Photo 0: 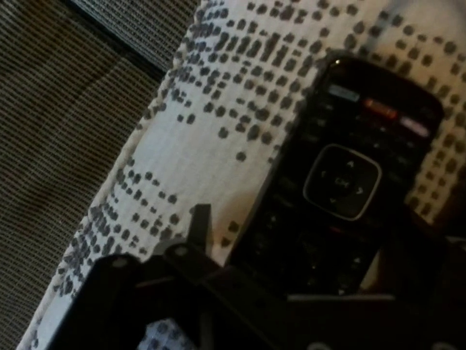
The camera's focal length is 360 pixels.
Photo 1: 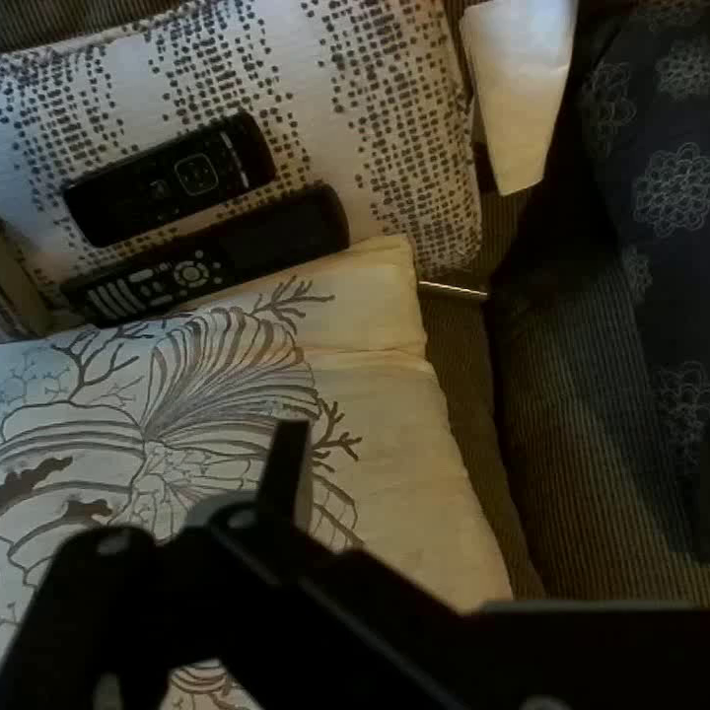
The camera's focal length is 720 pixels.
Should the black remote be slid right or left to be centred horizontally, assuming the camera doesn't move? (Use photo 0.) left
